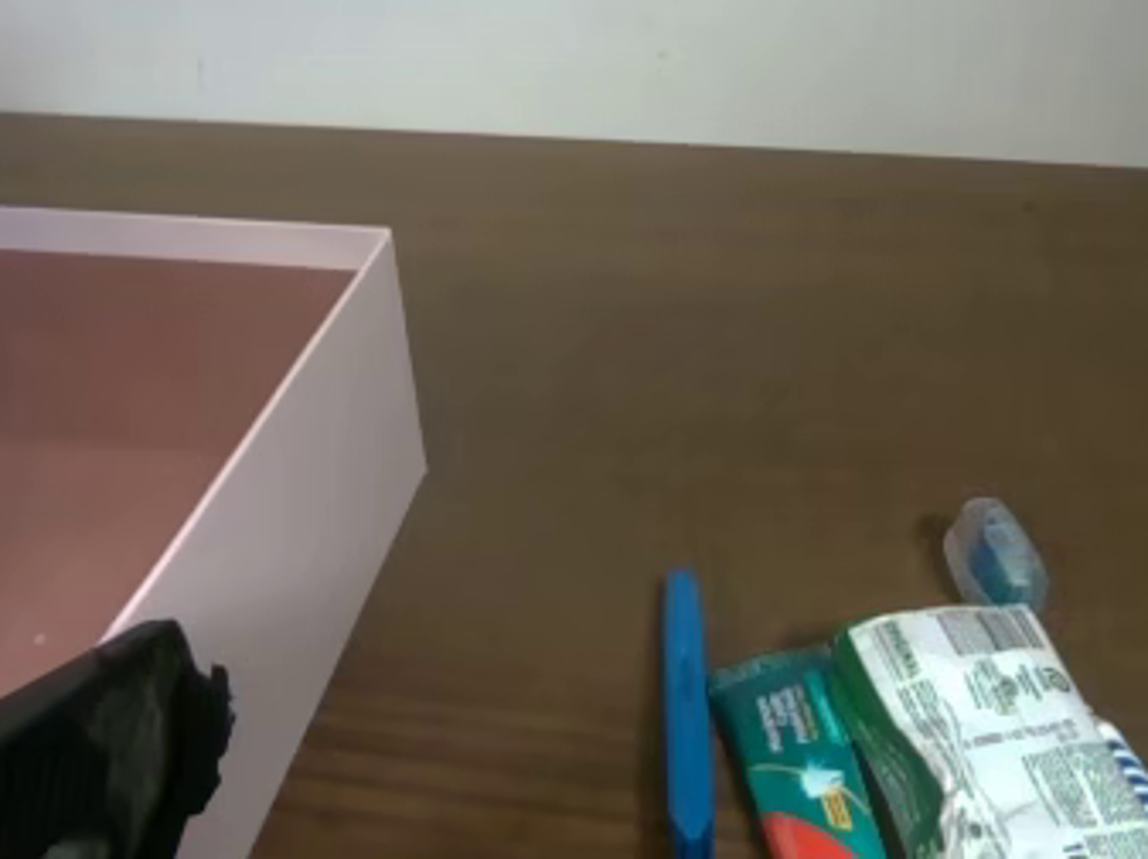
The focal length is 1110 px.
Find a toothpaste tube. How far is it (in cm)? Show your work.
Position in the image: (785, 734)
Endpoints: (754, 797), (858, 764)
Span in pixels = sqrt((858 - 754)^2 + (797 - 764)^2) = 109 px
True span: about 2.6 cm
Depth = focal length * true span / span in pixels = 1110 * 2.6 / 109 = 26.5 cm
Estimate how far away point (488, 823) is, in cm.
26.5
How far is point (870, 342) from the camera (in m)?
0.455
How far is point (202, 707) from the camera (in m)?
0.094
